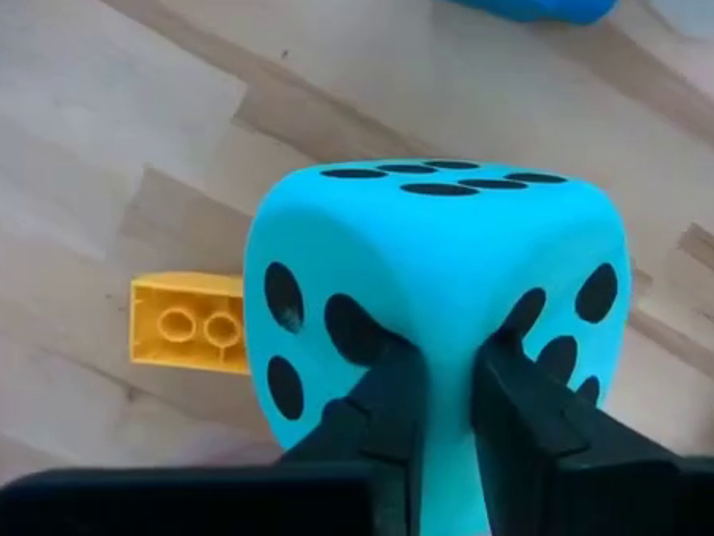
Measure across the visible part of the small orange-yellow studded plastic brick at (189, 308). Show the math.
True size ≈ 3.5 cm
Endpoints: (189, 273), (189, 367)
Apparent size = 367 - 273 = 94 px
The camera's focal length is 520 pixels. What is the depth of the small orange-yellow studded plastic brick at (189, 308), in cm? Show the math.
Distance = focal length · true size / apparent size = 520 · 3.5 / 94 = 19.4 cm
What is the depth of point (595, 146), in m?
0.208
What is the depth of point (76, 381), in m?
0.215
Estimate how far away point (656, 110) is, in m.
0.207
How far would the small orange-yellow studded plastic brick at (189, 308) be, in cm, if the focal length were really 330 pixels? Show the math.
Distance = focal length · true size / apparent size = 330 · 3.5 / 94 = 12.3 cm
